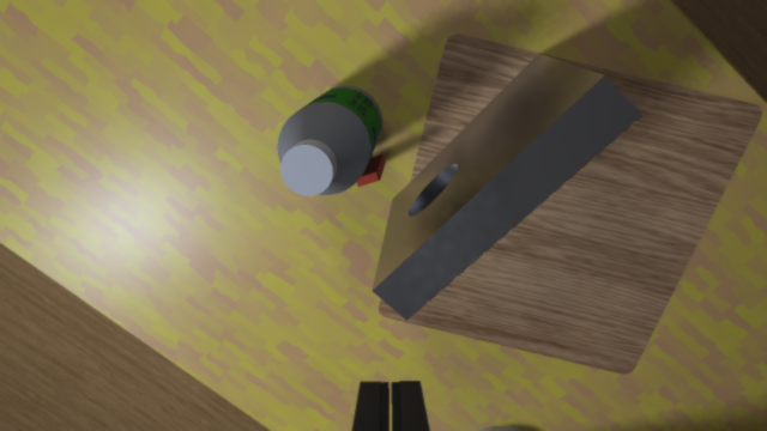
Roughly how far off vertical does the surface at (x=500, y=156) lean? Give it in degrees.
approximately 0°
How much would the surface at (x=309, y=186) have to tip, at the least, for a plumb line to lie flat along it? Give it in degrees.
approximately 90°
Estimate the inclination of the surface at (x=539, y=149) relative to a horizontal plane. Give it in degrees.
approximately 0°
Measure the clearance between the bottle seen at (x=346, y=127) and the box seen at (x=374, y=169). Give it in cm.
approximately 0.5 centimetres
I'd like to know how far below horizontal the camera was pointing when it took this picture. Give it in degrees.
approximately 68°
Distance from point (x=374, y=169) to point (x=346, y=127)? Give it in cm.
approximately 7.9 centimetres
